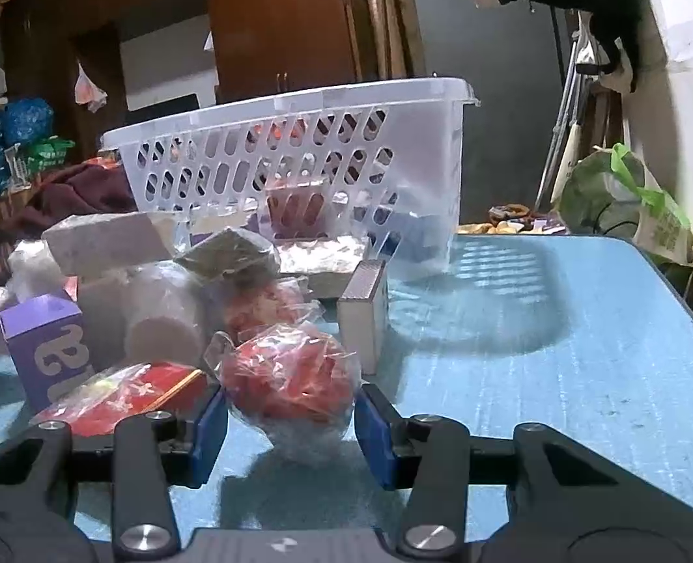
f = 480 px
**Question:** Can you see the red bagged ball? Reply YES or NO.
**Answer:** YES

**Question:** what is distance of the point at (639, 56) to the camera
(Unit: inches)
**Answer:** 42.9 in

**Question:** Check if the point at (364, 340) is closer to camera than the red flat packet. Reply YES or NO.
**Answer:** NO

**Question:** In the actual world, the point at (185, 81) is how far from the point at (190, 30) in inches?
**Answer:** 14.6 in

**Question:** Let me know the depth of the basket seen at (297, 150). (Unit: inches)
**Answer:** 12.1 in

